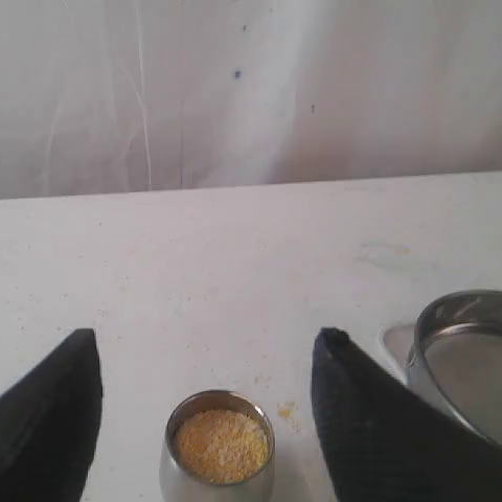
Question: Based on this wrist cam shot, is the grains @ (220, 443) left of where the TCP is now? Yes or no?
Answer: no

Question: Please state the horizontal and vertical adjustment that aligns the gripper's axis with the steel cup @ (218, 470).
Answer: right by 0.3 inches; down by 6.6 inches

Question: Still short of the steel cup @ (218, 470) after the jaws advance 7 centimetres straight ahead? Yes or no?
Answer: yes

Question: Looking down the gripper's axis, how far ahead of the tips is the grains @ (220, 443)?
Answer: 6.0 inches

